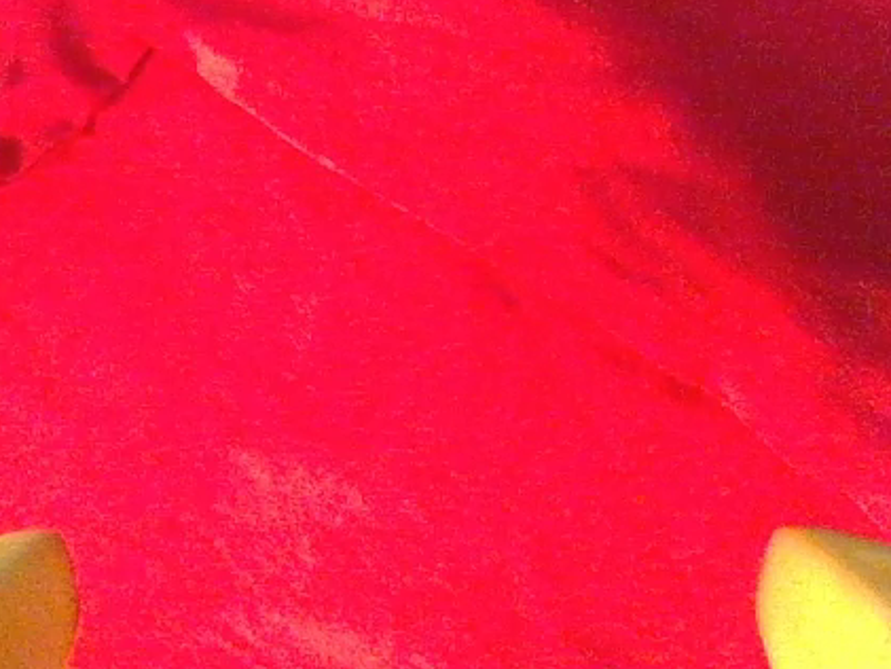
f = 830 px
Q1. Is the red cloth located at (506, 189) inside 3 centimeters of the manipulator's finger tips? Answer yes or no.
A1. No

